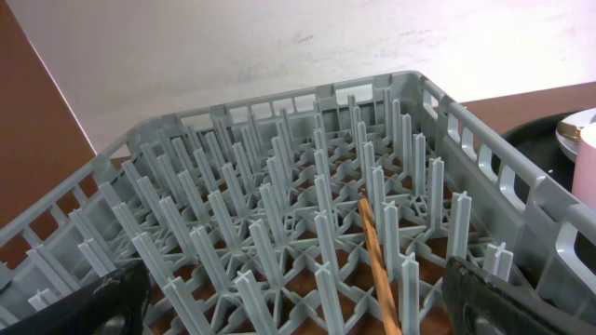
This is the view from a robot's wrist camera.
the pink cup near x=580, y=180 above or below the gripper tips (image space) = above
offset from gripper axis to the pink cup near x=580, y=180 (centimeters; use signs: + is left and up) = (-25.2, -5.6)
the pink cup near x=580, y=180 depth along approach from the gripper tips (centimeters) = 16.5
